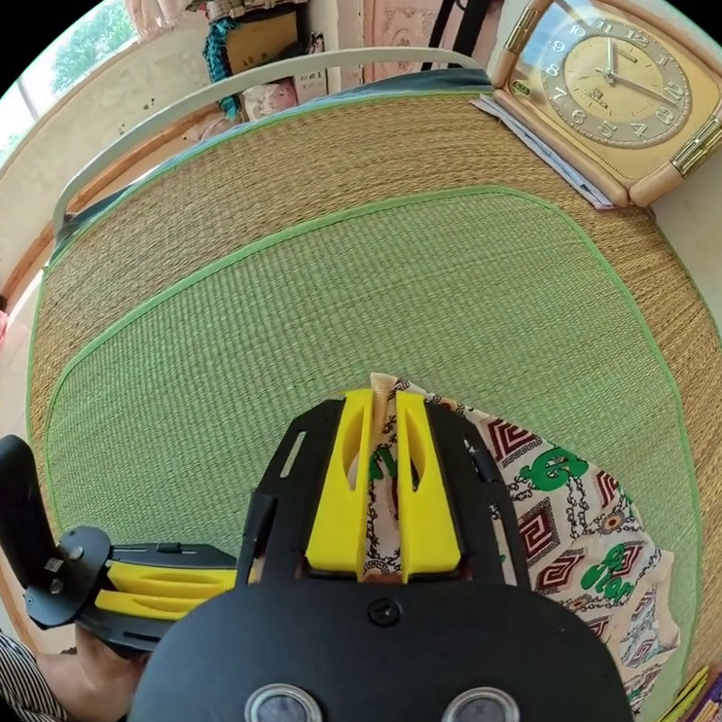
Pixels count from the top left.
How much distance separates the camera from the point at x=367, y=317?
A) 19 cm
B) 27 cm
A
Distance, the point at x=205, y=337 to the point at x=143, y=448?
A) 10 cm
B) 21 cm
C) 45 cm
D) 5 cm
A
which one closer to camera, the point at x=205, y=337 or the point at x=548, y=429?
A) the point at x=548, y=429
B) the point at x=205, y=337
A
